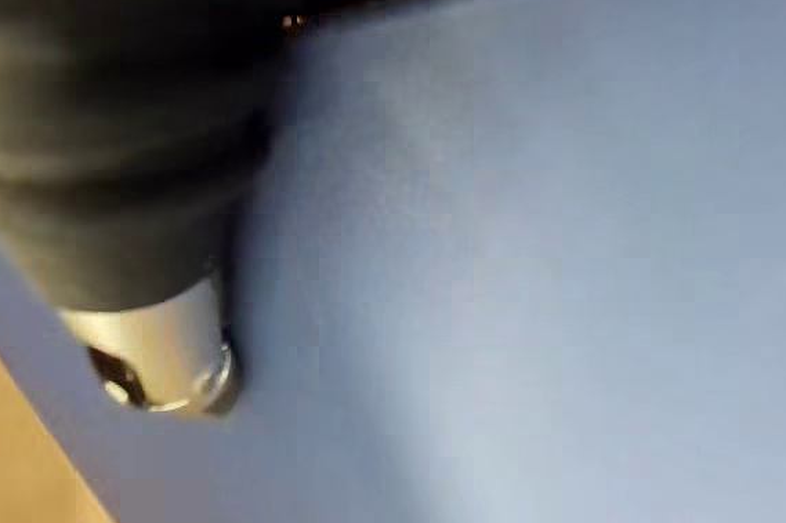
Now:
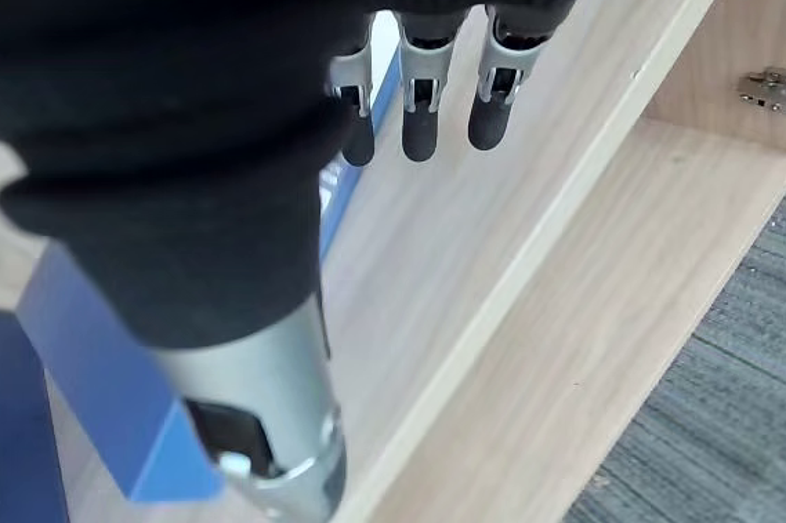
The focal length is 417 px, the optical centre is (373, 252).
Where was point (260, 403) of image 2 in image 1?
moved
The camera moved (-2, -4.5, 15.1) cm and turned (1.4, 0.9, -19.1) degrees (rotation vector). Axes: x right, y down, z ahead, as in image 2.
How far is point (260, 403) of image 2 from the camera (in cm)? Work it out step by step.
Match in image 1: it moved, so can't triangulate
Depth by eye: about 6.5 cm
